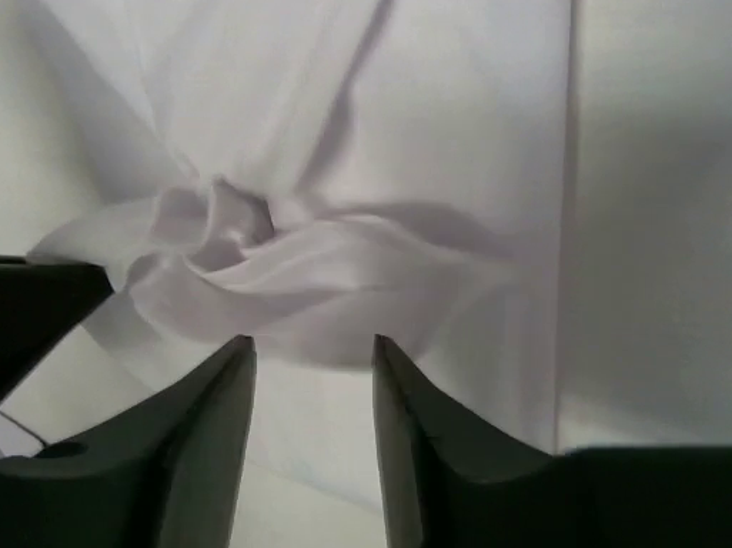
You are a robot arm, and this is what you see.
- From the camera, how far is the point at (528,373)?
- 0.198m
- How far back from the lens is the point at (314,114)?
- 0.186m
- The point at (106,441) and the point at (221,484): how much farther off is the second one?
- 0.027m
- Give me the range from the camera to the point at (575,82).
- 0.142m
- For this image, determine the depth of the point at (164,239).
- 0.210m
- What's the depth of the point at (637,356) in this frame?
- 0.173m
